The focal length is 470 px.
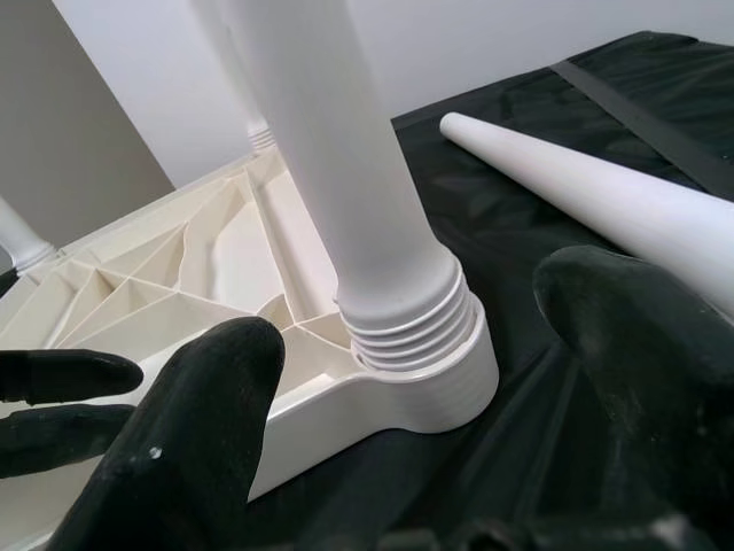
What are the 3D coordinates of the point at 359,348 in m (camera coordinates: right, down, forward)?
(-0.003, 0.030, 0.176)

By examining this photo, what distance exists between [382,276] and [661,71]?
1.392 ft

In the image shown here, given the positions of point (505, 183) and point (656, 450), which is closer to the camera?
point (656, 450)

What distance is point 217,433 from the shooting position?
0.229 feet

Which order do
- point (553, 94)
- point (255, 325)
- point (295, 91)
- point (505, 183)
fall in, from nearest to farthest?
point (255, 325), point (295, 91), point (505, 183), point (553, 94)

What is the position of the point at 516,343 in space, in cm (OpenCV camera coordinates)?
(6.5, 3.2, 20.2)

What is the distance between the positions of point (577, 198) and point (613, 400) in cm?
19.6

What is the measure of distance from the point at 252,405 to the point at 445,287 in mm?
94

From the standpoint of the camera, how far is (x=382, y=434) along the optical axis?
19.1 cm

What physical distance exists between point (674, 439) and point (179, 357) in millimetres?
76

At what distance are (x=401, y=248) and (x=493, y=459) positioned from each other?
0.082 meters

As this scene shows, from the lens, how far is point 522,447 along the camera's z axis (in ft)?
0.540

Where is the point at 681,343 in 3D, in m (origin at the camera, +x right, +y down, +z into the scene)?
(0.042, 0.010, 0.062)

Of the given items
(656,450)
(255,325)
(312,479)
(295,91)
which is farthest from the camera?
(312,479)

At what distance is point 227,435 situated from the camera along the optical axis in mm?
72

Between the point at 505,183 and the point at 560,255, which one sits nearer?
the point at 560,255

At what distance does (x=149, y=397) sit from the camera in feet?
0.230

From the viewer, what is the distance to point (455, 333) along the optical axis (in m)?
0.165

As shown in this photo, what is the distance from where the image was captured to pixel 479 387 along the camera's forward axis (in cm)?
17.4

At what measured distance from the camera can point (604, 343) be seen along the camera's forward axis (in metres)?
0.077

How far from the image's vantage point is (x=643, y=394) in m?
0.068

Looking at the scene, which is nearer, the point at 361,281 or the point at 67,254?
the point at 361,281

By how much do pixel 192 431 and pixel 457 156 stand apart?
0.383 metres
